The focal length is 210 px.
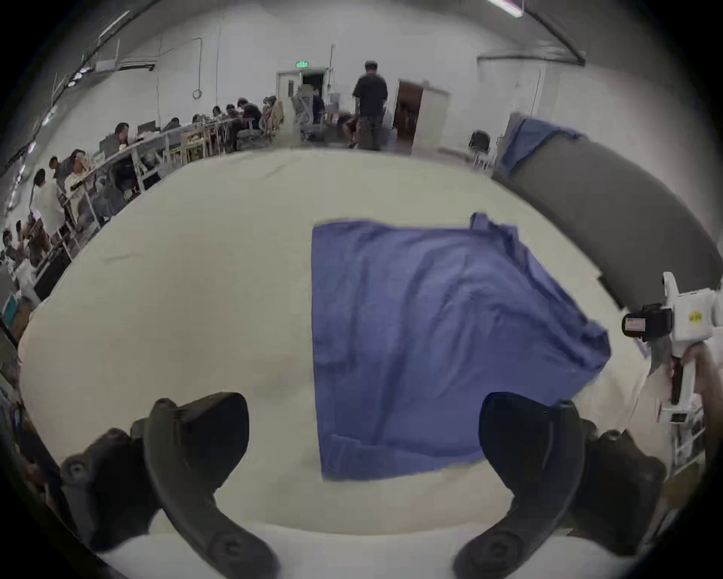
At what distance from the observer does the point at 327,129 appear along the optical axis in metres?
3.212

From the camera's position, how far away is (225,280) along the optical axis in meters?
0.286

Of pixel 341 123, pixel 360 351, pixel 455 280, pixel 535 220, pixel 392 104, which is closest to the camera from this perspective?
pixel 360 351

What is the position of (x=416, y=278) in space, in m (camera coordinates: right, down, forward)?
(0.085, -0.018, 0.329)

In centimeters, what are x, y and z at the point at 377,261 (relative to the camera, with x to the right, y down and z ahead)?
(2.5, -4.6, 34.9)

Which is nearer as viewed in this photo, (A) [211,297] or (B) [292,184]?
(A) [211,297]

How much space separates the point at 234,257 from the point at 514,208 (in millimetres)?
1042

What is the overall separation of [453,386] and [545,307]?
0.271 meters

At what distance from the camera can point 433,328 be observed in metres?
0.269

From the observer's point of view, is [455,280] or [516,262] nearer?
[455,280]

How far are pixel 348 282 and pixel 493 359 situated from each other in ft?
0.756

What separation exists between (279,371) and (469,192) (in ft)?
3.029

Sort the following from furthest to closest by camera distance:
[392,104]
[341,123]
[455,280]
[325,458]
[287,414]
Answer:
[392,104] → [341,123] → [455,280] → [287,414] → [325,458]

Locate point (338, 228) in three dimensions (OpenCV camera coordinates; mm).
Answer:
(-46, -119, 404)

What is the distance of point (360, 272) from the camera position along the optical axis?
32.9cm

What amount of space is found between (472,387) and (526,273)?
0.317 m

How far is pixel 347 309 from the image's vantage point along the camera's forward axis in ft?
0.910

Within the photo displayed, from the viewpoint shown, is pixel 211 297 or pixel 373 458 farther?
pixel 211 297

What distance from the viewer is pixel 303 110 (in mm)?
2588

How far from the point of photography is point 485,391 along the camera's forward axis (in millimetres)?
211

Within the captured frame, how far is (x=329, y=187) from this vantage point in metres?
0.580

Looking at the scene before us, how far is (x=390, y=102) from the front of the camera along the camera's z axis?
4.800m

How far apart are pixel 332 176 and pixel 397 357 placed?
643mm
